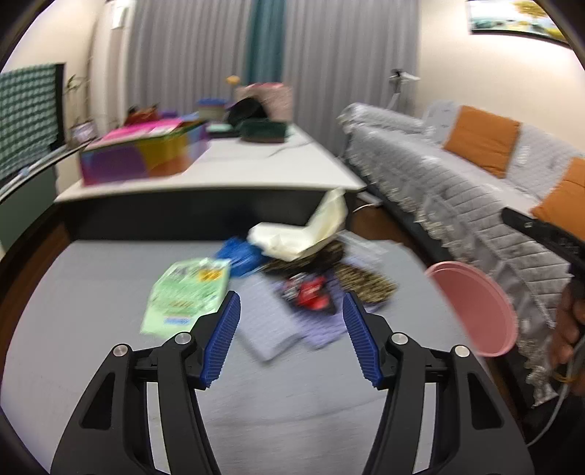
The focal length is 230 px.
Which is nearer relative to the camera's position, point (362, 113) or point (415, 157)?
point (415, 157)

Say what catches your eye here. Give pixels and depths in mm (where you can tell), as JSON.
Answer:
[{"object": "blue crumpled bag", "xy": [241, 255], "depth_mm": 296}, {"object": "red wrapper", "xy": [309, 292], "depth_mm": 239}, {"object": "lilac sheet", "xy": [282, 325], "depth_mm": 228}, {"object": "grey mat", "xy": [67, 347]}, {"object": "green packet", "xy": [186, 292], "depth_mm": 239}, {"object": "cream bag", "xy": [303, 230], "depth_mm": 309}]

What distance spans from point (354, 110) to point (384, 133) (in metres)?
0.43

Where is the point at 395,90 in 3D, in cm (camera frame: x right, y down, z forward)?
(101.7, -146.8, 171.6)

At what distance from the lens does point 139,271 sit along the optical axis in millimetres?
274

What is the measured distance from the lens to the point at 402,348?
0.07m

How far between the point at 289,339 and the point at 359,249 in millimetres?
173

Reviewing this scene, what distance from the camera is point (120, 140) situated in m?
0.27

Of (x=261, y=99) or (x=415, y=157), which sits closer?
(x=261, y=99)

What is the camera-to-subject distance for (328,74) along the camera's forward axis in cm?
168.3

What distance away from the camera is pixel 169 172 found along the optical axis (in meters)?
0.32

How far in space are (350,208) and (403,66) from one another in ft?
7.90

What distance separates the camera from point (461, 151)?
1.03 meters

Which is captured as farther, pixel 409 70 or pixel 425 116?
pixel 409 70

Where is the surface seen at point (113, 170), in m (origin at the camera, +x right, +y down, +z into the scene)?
(-0.314, -0.118, 0.287)

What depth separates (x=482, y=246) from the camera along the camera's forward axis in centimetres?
52.7

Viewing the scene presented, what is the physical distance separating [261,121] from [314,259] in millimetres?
452

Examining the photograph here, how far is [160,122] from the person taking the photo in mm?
371
